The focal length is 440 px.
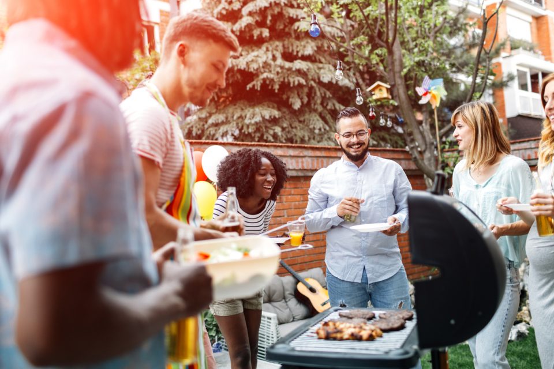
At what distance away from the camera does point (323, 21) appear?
887 centimetres

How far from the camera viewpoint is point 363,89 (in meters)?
8.47

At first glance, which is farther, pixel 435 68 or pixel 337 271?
pixel 435 68

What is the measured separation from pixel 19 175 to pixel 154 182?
76 centimetres

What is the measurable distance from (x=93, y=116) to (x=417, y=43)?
380 inches

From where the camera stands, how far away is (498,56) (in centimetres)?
1153

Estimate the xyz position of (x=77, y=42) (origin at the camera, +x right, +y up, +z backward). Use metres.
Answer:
(-0.36, 0.25, -0.80)

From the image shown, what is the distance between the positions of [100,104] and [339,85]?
984 centimetres

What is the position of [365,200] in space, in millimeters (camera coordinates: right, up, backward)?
(652, -117, -3270)

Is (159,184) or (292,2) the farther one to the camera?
(292,2)

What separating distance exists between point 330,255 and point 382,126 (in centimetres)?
789

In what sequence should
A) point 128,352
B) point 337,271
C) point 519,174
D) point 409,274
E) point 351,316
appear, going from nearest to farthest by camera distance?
point 128,352 < point 351,316 < point 519,174 < point 337,271 < point 409,274

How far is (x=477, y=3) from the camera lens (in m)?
16.3

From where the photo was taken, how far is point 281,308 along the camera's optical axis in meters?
5.27

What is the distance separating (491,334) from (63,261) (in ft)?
8.48

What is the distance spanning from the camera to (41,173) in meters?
0.63

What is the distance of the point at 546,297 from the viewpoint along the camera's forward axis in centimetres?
257

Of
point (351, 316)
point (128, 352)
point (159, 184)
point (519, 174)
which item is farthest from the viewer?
point (519, 174)

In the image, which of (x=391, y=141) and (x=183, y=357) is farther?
(x=391, y=141)

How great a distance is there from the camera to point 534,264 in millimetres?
2615

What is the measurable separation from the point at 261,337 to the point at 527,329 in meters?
3.11

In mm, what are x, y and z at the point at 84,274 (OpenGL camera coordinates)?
(-282, -131, -651)

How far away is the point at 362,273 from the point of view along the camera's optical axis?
314cm
